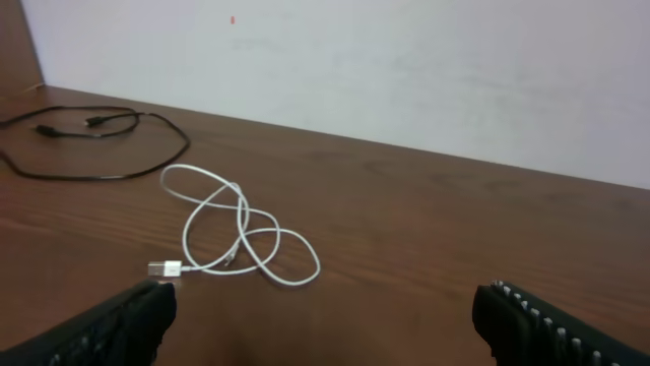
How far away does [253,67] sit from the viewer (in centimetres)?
57.5

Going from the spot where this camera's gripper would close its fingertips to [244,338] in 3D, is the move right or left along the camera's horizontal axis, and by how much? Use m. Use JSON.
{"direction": "left", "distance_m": 0.064}

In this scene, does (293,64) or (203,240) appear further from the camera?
(293,64)

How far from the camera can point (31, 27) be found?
564 mm

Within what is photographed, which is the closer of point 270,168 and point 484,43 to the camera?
point 270,168

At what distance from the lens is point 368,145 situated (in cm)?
60.7

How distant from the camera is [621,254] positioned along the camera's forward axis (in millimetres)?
435

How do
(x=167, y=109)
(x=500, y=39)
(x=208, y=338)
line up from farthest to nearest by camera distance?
(x=167, y=109), (x=500, y=39), (x=208, y=338)

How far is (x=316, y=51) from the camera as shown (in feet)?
1.817

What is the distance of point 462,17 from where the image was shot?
51.4 cm

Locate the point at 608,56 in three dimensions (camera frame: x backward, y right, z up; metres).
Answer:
(-0.528, 0.456, 0.205)

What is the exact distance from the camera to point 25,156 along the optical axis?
0.416 meters

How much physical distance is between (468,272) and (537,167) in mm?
396

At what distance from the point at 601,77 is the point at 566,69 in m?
0.063

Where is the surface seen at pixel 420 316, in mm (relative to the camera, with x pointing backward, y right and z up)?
(-301, 86, -122)

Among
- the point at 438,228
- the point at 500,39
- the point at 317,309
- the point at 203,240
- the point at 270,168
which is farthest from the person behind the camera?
the point at 500,39

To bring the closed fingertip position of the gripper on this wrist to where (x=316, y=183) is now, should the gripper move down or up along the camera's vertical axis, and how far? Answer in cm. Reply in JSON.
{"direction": "up", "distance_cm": 3.4}

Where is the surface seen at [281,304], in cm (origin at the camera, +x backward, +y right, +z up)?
(-29.0, -4.0, -10.7)

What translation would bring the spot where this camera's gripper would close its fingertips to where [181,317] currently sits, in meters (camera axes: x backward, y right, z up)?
(-0.169, -0.117, -0.074)

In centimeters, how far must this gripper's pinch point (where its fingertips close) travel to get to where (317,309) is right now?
21.0

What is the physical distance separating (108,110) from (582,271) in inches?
29.27

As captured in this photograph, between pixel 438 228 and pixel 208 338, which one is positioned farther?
pixel 438 228

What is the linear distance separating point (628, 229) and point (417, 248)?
369 millimetres

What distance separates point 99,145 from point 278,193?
27.1cm

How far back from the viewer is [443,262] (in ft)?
1.209

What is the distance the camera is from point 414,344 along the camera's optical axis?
10.87 inches

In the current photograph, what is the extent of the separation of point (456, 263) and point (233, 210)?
10.37 inches
